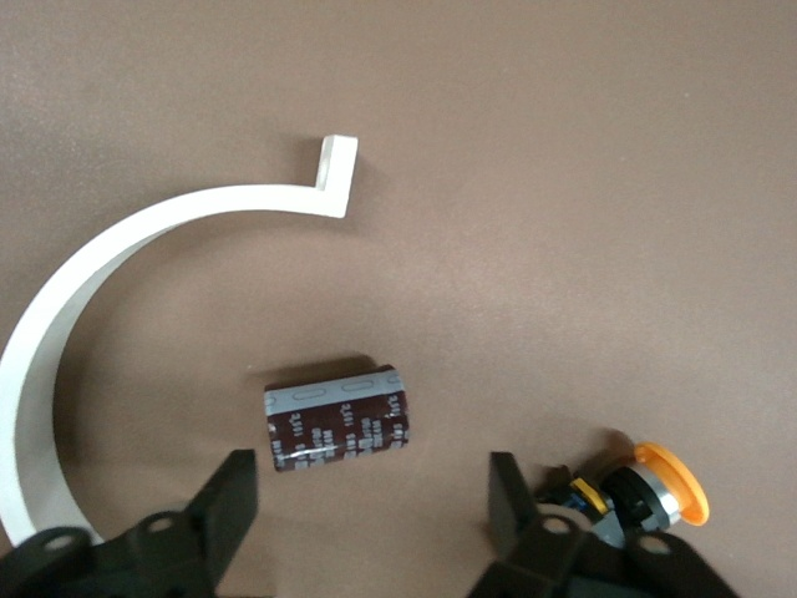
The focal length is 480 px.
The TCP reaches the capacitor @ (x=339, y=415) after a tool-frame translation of 1.0 centimetres left, 2.7 centimetres up and 0.7 centimetres back.
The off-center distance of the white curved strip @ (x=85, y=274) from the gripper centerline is 7.7 centimetres left.
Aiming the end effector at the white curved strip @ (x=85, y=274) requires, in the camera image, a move up.
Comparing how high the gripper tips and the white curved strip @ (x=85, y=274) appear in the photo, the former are lower.
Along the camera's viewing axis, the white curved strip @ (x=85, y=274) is 13.3 centimetres out.
